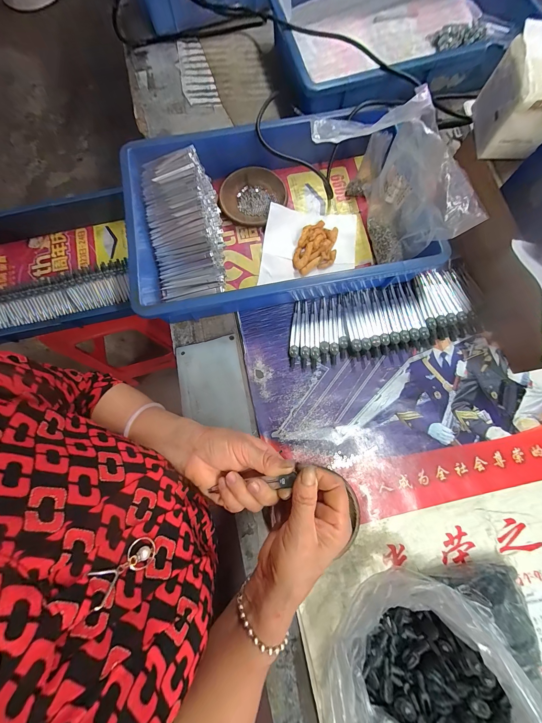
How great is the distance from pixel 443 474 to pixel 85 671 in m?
0.410

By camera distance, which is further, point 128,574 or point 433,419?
point 433,419

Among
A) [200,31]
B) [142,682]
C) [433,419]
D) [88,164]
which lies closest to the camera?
[142,682]

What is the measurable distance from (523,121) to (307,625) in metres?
0.658

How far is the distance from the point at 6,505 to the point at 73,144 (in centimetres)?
164.1

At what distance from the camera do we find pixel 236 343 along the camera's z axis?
409 millimetres

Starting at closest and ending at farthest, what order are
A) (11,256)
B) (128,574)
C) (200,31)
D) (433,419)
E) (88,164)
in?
1. (128,574)
2. (433,419)
3. (200,31)
4. (11,256)
5. (88,164)

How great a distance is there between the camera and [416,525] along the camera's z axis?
0.354 meters

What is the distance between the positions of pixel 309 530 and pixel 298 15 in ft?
2.845

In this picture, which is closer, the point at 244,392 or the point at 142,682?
the point at 142,682

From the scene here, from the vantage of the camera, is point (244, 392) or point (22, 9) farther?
point (22, 9)

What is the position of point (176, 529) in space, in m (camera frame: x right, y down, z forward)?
(-0.087, 0.155, 0.243)

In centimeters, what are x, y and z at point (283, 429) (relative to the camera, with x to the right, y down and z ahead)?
(1.8, 9.8, 38.4)

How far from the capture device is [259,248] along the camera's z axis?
0.440 metres

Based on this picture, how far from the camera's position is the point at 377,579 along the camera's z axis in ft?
1.008

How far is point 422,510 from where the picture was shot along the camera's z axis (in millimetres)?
358

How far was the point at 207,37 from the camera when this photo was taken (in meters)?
0.540

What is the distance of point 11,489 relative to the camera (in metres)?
0.173

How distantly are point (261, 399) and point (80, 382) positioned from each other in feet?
0.773

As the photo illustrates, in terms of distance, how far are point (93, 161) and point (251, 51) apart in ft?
3.329

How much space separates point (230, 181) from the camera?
0.454 m

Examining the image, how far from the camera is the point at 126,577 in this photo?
0.663 feet

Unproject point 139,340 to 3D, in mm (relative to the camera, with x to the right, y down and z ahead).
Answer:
(-529, -84, 1068)
